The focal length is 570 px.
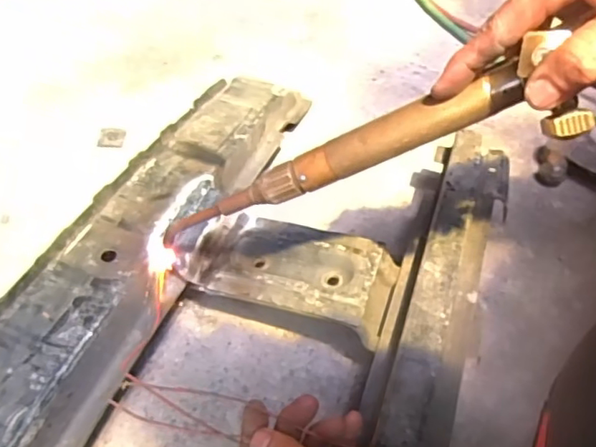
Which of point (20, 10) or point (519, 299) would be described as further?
point (20, 10)

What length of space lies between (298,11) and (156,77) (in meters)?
0.265

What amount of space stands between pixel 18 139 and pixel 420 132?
22.09 inches

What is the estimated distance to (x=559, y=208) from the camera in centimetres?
67.8

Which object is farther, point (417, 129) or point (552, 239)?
point (552, 239)

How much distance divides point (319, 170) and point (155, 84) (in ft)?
1.685

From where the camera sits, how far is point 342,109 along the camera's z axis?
78.5 centimetres

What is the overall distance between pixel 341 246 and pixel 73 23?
618 millimetres

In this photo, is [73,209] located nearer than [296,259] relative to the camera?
No

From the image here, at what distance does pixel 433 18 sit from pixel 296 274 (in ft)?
2.046

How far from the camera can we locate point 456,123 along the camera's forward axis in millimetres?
332

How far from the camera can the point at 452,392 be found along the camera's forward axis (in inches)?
17.22

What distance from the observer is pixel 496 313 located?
1.900 ft

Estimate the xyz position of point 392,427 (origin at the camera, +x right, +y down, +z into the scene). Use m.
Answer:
(0.067, 0.144, 0.403)

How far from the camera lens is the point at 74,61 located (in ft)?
2.701

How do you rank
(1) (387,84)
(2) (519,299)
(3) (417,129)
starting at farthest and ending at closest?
(1) (387,84) → (2) (519,299) → (3) (417,129)

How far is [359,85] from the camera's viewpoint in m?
0.819

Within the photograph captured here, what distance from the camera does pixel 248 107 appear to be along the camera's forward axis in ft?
2.148

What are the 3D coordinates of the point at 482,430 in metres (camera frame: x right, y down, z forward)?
(0.162, 0.181, 0.501)

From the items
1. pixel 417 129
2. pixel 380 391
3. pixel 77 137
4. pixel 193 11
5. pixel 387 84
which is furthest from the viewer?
pixel 193 11

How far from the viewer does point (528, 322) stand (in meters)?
0.575

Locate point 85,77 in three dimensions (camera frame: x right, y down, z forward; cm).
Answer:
(-29.7, -20.5, 80.3)

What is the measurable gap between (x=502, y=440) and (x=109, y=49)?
722 mm
